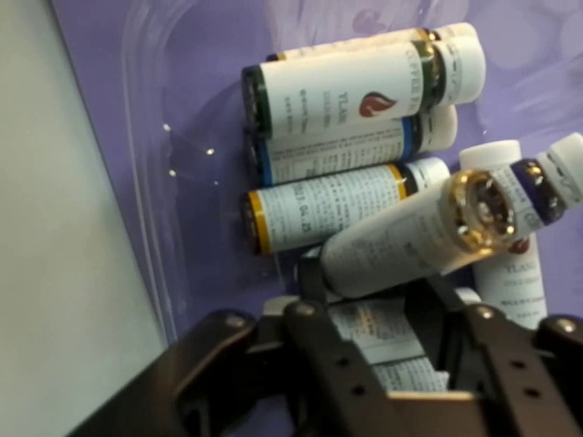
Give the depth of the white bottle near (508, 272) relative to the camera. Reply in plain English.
Maybe 0.161 metres.
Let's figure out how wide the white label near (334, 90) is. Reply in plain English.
I'd put it at 0.022 metres.
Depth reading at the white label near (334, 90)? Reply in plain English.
I'd say 0.149 metres.
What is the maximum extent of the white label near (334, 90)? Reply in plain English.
around 0.050 metres
